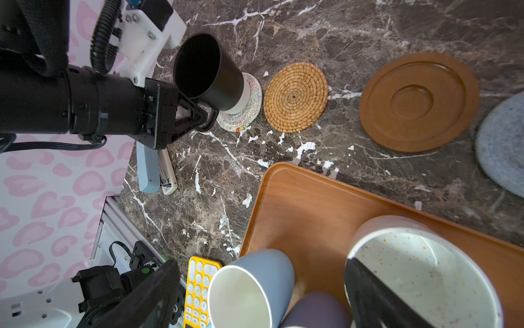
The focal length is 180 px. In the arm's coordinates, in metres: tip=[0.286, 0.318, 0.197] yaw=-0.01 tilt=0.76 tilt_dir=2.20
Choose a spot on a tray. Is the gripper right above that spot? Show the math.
Tray: pixel (297, 204)
Going straight down, the gripper lands at: (326, 220)
Gap right in the image ≈ -0.041 m
Gap up in the image ≈ 0.019 m
Image right, in the arm's axes = (cos(yaw), sin(yaw)) = (cos(-0.01), sin(-0.01)) = (1.000, -0.010)
Image up, in the arm's axes = (-sin(yaw), cos(yaw)) = (0.010, 1.000)
Move = gap right * image right + gap up * image up = -0.041 * (1.000, -0.010) + 0.019 * (0.010, 1.000) = (-0.041, 0.019) m
New position = tip + move = (0.286, 0.318) + (-0.041, 0.019) = (0.245, 0.337) m
Length of the move = sqrt((-0.041)^2 + 0.019^2) = 0.045 m
Lined up (within 0.02 m)? 0.045 >= 0.02, so no
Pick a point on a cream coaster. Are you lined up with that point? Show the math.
Cream coaster: pixel (250, 114)
Going straight down, the gripper lands at: (326, 220)
Gap right in the image ≈ -0.122 m
Gap up in the image ≈ 0.162 m
Image right, in the arm's axes = (cos(yaw), sin(yaw)) = (cos(-0.01), sin(-0.01)) = (1.000, -0.010)
Image up, in the arm's axes = (-sin(yaw), cos(yaw)) = (0.010, 1.000)
Move = gap right * image right + gap up * image up = -0.122 * (1.000, -0.010) + 0.162 * (0.010, 1.000) = (-0.120, 0.163) m
New position = tip + move = (0.286, 0.318) + (-0.120, 0.163) = (0.166, 0.481) m
Length of the move = sqrt((-0.120)^2 + 0.163^2) = 0.202 m
Lined up (within 0.02 m)? 0.202 >= 0.02, so no
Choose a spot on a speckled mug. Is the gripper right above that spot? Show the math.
Speckled mug: pixel (425, 270)
Going straight down, the gripper lands at: (326, 220)
Gap right in the image ≈ 0.100 m
Gap up in the image ≈ -0.039 m
Image right, in the arm's axes = (cos(yaw), sin(yaw)) = (cos(-0.01), sin(-0.01)) = (1.000, -0.010)
Image up, in the arm's axes = (-sin(yaw), cos(yaw)) = (0.010, 1.000)
Move = gap right * image right + gap up * image up = 0.100 * (1.000, -0.010) + (-0.039) * (0.010, 1.000) = (0.100, -0.040) m
New position = tip + move = (0.286, 0.318) + (0.100, -0.040) = (0.386, 0.278) m
Length of the move = sqrt(0.100^2 + (-0.040)^2) = 0.108 m
Lined up (within 0.02 m)? 0.108 >= 0.02, so no
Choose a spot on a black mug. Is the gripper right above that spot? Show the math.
Black mug: pixel (209, 71)
Going straight down, the gripper lands at: (326, 220)
Gap right in the image ≈ -0.175 m
Gap up in the image ≈ 0.226 m
Image right, in the arm's axes = (cos(yaw), sin(yaw)) = (cos(-0.01), sin(-0.01)) = (1.000, -0.010)
Image up, in the arm's axes = (-sin(yaw), cos(yaw)) = (0.010, 1.000)
Move = gap right * image right + gap up * image up = -0.175 * (1.000, -0.010) + 0.226 * (0.010, 1.000) = (-0.173, 0.228) m
New position = tip + move = (0.286, 0.318) + (-0.173, 0.228) = (0.113, 0.546) m
Length of the move = sqrt((-0.173)^2 + 0.228^2) = 0.286 m
Lined up (within 0.02 m)? 0.286 >= 0.02, so no
